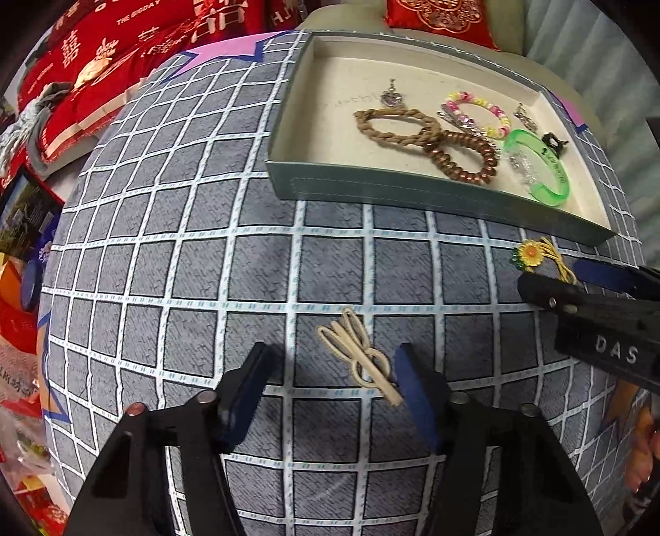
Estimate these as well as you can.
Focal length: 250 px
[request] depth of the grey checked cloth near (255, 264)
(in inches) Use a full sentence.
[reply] The grey checked cloth near (255, 264) has a depth from the camera of 5.2in.
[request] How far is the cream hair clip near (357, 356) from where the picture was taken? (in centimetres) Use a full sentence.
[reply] In camera coordinates, the cream hair clip near (357, 356) has a depth of 12.1cm.
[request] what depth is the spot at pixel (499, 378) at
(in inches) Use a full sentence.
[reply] From the lens, the spot at pixel (499, 378) is about 4.6in away.
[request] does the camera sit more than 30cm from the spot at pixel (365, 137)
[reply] No
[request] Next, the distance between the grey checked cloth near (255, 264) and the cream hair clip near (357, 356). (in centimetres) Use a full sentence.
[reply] The segment joining the grey checked cloth near (255, 264) and the cream hair clip near (357, 356) has a length of 7.2cm.
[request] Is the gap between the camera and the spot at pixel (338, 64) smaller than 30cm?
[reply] Yes
